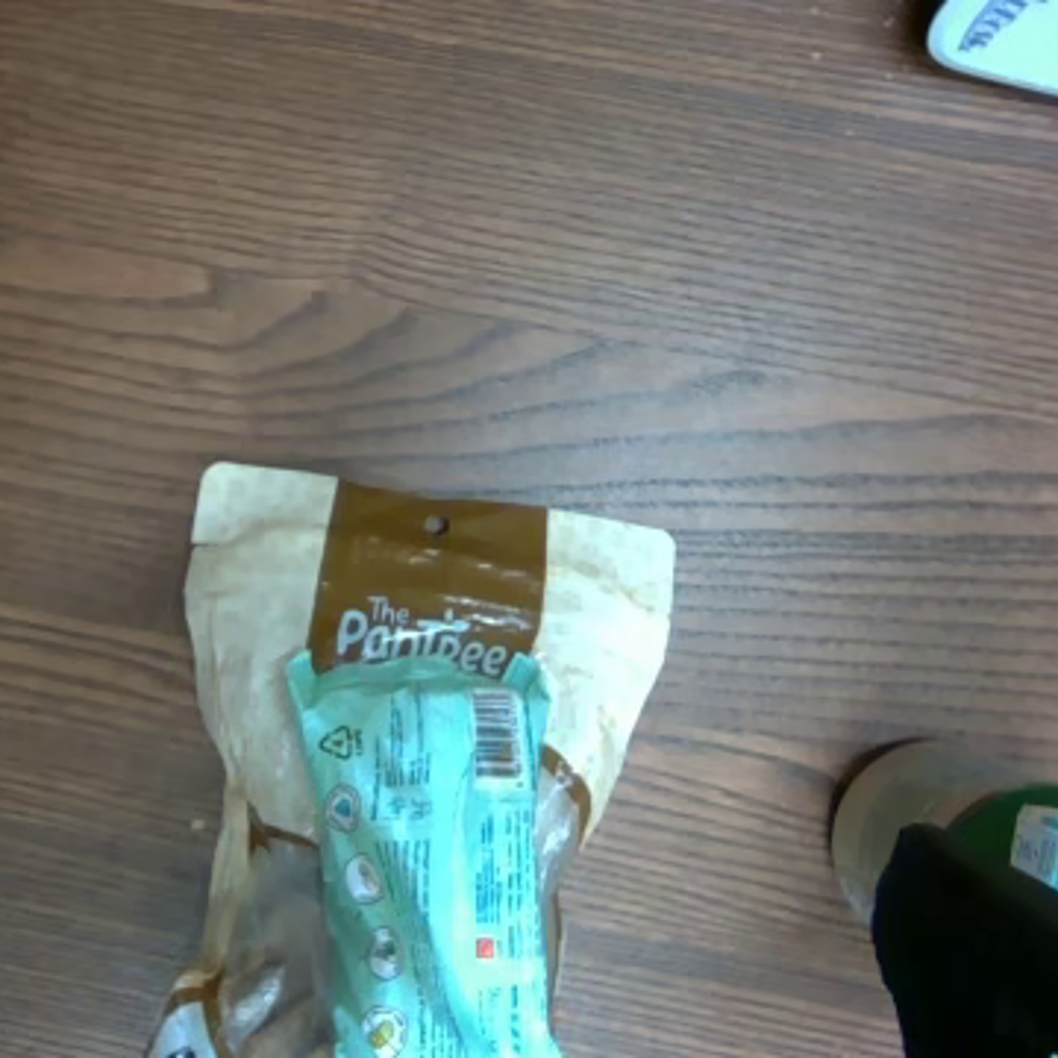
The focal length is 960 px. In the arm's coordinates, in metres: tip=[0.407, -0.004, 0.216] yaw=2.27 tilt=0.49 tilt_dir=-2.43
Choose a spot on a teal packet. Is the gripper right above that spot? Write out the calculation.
Teal packet: at (421, 824)
Where the gripper would land: (408, 671)
Offset right in the picture ≈ 0.005 m
Offset up in the picture ≈ -0.041 m
Picture right, in the arm's axes = (cos(yaw), sin(yaw)) = (cos(2.27), sin(2.27)) = (-0.644, 0.765)
Picture up, in the arm's axes = (-sin(yaw), cos(yaw)) = (-0.765, -0.644)
Move = offset right × picture right + offset up × picture up = 0.005 × (-0.644, 0.765) + (-0.041) × (-0.765, -0.644) = (0.028, 0.030) m
New position = tip + move = (0.407, -0.004) + (0.028, 0.030) = (0.435, 0.026) m
Distance to move = √(0.028² + 0.030²) = 0.041 m
Lined up (within 0.02 m)? 0.041 ≥ 0.02, so no
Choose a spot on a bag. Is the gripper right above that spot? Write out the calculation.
Bag: at (436, 589)
Where the gripper would land: (408, 671)
Offset right in the picture ≈ 0.009 m
Offset up in the picture ≈ 0.023 m
Picture right, in the arm's axes = (cos(yaw), sin(yaw)) = (cos(2.27), sin(2.27)) = (-0.644, 0.765)
Picture up, in the arm's axes = (-sin(yaw), cos(yaw)) = (-0.765, -0.644)
Move = offset right × picture right + offset up × picture up = 0.009 × (-0.644, 0.765) + 0.023 × (-0.765, -0.644) = (-0.023, -0.008) m
New position = tip + move = (0.407, -0.004) + (-0.023, -0.008) = (0.384, -0.012) m
Distance to move = √((-0.023)² + (-0.008)²) = 0.024 m
Lined up (within 0.02 m)? 0.024 ≥ 0.02, so no
